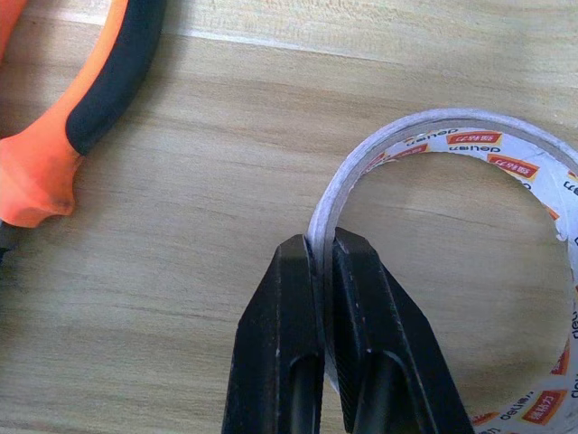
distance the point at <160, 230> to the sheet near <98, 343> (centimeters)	not in the image
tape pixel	<452, 272>
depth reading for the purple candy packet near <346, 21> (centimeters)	not in the image
